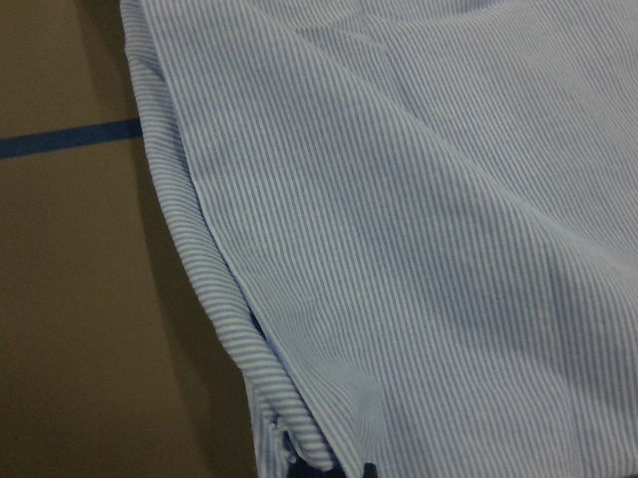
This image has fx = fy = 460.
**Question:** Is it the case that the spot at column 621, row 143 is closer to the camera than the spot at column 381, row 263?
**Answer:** No.

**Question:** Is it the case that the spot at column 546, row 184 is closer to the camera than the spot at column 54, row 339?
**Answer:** No.

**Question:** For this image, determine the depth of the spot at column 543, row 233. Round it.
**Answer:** 7 inches.

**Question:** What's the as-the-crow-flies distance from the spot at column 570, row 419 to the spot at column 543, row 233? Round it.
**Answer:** 3 inches.

